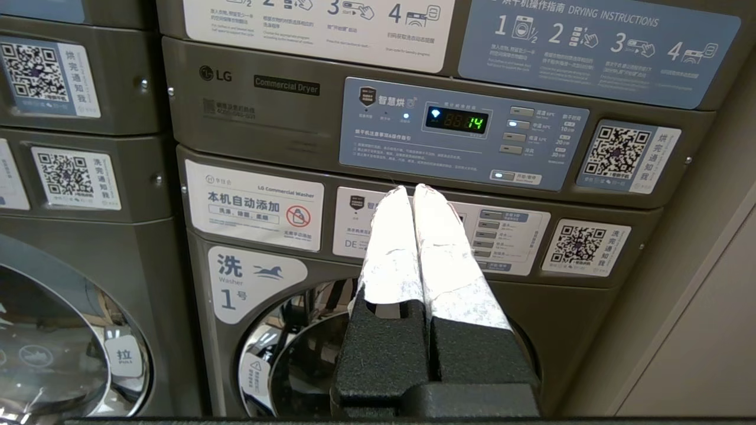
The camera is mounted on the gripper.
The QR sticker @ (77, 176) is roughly 3.8 inches across.
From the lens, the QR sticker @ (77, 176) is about 20.2 inches away.
